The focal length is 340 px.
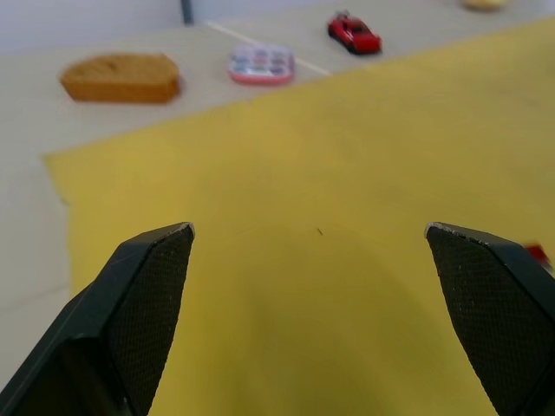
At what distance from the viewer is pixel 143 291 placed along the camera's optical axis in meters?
0.067

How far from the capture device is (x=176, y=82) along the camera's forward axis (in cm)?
37.3

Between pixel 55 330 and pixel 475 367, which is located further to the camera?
pixel 475 367

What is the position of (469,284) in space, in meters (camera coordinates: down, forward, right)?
(0.020, 0.080, 0.046)

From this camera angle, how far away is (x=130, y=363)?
0.062 meters

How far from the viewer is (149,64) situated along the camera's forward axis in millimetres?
379

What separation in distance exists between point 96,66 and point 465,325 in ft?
1.398

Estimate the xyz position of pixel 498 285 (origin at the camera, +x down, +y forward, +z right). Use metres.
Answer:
(0.017, 0.069, 0.046)

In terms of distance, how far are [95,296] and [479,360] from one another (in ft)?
0.270

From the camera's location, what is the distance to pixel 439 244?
0.312 feet

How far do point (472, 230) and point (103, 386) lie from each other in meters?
0.089

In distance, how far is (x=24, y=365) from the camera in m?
0.052

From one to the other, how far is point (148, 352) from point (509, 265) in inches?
2.98

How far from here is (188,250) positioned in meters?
0.099

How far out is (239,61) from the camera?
417 mm

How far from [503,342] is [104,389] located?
0.077 m

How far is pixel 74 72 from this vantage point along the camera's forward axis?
14.42 inches

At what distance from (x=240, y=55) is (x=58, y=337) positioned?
0.428 m

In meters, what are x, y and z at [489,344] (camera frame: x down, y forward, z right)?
(0.031, 0.072, 0.046)
